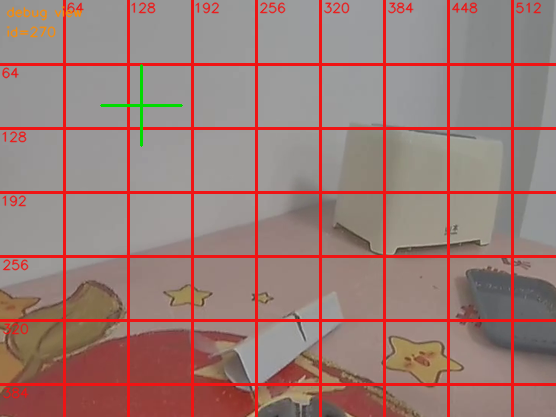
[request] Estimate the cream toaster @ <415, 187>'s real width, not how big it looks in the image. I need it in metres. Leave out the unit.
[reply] 0.151
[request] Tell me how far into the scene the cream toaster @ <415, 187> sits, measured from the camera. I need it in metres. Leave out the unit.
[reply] 0.487
